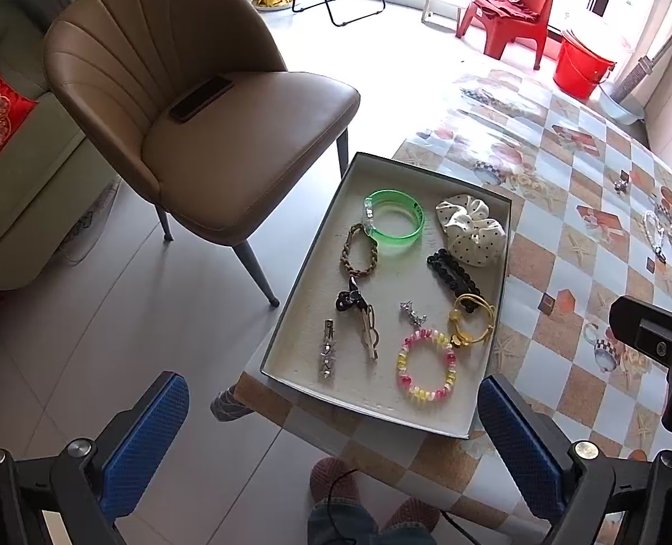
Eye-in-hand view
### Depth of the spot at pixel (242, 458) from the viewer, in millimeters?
798mm

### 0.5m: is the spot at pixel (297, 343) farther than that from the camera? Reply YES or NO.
NO

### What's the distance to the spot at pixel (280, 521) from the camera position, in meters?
0.726m

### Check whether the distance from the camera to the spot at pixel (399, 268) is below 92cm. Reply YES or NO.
YES

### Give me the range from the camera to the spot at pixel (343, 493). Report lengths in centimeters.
69.2cm

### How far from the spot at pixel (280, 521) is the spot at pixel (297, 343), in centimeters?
69.4cm

